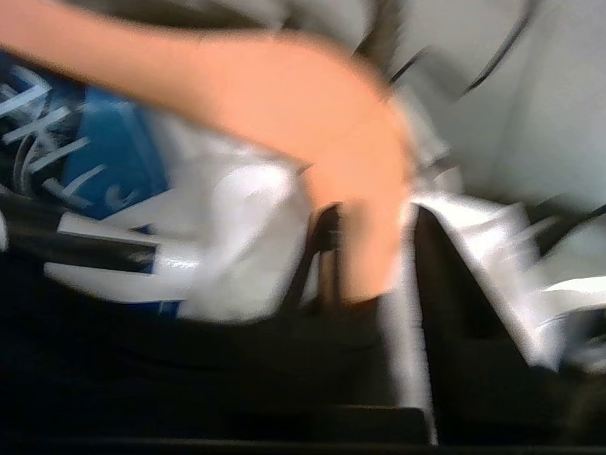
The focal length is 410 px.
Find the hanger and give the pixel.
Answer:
(289, 107)

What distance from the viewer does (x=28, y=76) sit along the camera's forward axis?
136 millimetres

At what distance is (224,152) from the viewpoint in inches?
5.70

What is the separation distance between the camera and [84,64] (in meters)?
0.133

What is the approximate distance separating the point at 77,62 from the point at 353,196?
0.096 meters

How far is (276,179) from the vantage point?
146 mm

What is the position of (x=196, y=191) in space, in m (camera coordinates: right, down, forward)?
(-0.037, -0.013, 0.149)

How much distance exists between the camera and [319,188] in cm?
14.5

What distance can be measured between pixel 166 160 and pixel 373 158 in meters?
0.073

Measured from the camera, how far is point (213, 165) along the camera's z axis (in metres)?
0.145

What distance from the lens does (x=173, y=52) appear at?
13.5cm

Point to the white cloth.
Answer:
(238, 253)

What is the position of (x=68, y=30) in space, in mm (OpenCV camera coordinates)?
(-71, -60, 133)

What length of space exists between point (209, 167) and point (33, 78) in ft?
0.193

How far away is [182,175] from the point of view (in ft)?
0.484

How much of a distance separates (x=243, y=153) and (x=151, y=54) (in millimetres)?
41
